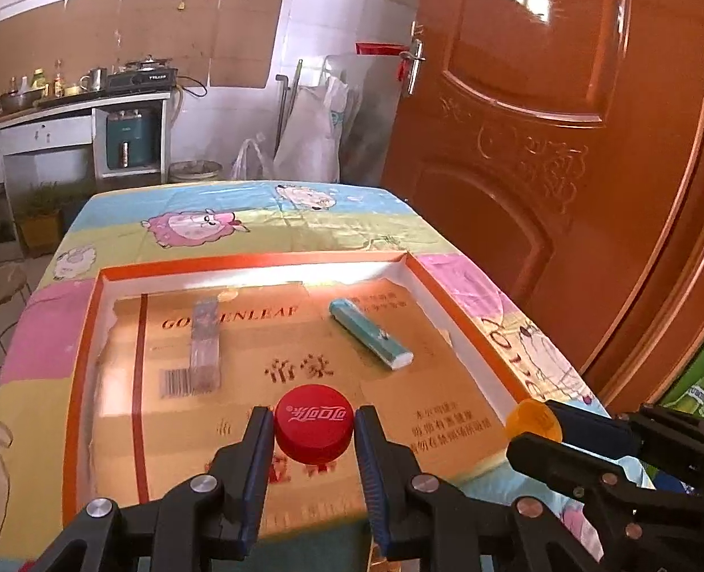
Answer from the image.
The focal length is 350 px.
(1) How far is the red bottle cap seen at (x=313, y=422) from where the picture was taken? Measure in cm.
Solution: 11.7 cm
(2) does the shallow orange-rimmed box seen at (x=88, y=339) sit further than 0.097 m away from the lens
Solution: yes
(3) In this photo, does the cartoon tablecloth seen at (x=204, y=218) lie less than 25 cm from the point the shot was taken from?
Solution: no
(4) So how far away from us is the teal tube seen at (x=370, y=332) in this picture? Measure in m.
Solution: 0.271 m
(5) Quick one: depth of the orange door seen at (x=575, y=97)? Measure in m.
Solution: 0.490 m
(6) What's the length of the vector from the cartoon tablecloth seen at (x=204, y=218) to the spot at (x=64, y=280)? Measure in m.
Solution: 0.198 m
